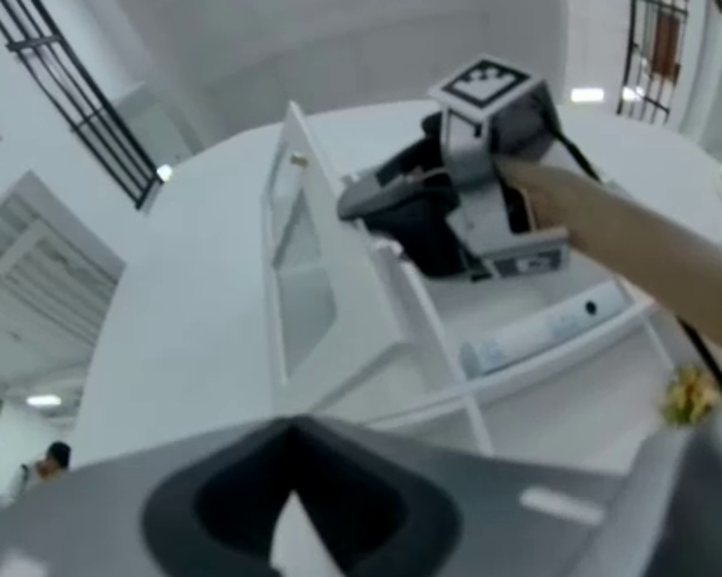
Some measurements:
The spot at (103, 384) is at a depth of 69.1cm.
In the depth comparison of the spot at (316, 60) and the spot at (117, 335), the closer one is the spot at (117, 335).
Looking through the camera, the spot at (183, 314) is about 84.3cm away.
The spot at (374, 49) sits 362.5cm from the camera.
